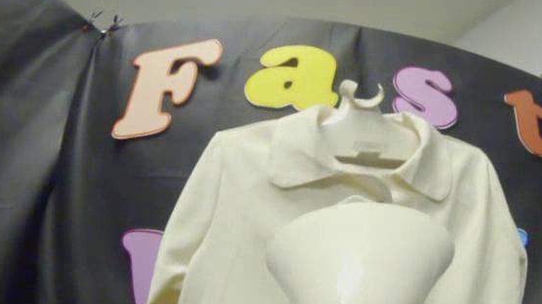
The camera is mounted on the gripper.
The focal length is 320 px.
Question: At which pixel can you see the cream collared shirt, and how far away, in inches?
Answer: (216, 296), 11.2 inches

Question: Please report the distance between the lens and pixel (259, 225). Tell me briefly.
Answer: The camera sees pixel (259, 225) at a depth of 12.6 inches.

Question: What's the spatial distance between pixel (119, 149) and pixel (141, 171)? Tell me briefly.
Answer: A straight line from pixel (119, 149) to pixel (141, 171) would be 4.0 inches long.

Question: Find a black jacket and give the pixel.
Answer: The camera can't see the black jacket from here.

